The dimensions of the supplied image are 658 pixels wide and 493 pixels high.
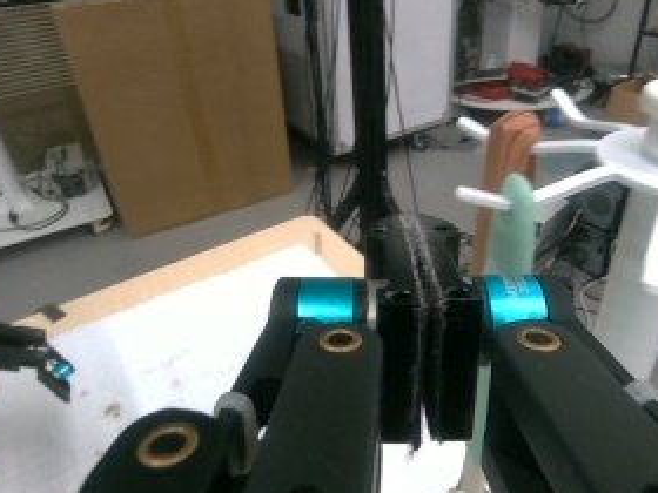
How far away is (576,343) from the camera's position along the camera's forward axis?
67 millimetres

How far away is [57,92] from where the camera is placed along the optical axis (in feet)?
7.723

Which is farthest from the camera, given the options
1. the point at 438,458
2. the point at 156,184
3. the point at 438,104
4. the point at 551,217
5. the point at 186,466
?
the point at 438,104

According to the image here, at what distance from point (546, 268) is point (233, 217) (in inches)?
49.00

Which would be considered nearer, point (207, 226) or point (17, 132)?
point (207, 226)

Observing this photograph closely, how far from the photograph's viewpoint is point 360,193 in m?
1.675

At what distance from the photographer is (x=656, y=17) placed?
8.933ft

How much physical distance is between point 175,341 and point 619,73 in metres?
3.122

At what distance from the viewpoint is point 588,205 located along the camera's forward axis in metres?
1.599

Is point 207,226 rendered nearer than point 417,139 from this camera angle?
Yes

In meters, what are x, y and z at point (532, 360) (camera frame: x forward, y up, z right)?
(0.064, -0.014, 0.026)

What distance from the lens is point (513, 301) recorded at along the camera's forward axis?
8.1 cm

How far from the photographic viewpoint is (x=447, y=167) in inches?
96.30

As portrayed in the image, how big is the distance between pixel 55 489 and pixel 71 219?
177.6 centimetres

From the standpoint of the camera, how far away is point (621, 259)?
0.133m

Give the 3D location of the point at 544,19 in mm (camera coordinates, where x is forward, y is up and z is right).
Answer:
(3037, 1396, 1323)

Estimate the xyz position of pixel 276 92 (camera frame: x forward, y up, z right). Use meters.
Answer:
(2.087, 0.629, -0.213)

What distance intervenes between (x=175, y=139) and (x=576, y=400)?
6.811ft

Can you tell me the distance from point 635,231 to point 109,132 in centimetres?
200.2

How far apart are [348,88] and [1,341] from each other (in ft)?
6.028

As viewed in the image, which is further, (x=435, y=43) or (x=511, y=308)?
(x=435, y=43)

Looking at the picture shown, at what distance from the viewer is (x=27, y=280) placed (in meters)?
1.906

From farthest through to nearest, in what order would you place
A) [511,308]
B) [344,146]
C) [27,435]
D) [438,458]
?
[344,146] → [27,435] → [438,458] → [511,308]
